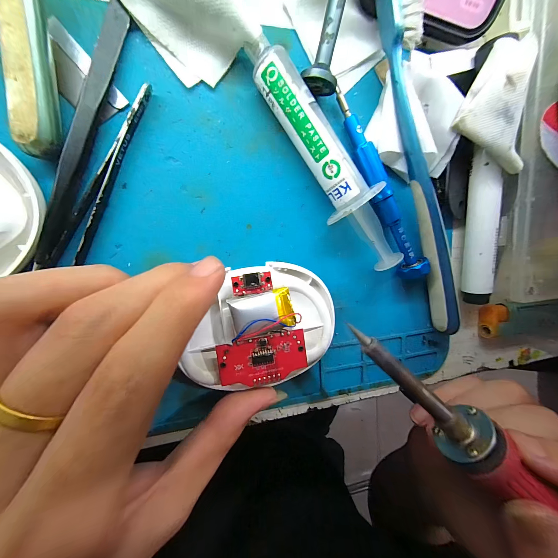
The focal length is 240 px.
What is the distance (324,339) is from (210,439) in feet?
0.229

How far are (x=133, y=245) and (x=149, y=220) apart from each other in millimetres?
14

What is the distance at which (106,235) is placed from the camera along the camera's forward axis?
11.0cm

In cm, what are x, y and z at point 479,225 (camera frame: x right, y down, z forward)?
(11.8, -3.2, 14.0)

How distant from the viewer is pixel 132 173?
110 millimetres

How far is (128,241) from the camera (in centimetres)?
11.3

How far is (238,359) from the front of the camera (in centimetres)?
11.4

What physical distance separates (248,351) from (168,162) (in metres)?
0.098

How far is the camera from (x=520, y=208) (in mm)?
130

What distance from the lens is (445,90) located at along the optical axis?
0.119 m

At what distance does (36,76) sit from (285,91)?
0.093m

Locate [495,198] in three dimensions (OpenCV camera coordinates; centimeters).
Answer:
(12.2, -4.5, 13.4)

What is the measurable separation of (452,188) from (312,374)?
14.2 cm

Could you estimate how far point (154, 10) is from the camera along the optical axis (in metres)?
0.098

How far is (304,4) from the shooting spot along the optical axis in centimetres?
11.3

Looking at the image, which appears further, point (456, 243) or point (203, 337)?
point (456, 243)

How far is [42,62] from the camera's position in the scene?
88 millimetres

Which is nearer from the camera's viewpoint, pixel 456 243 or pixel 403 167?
pixel 403 167

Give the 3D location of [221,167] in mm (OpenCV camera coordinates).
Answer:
(-29, -55, 118)

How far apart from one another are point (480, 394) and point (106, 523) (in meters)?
0.181
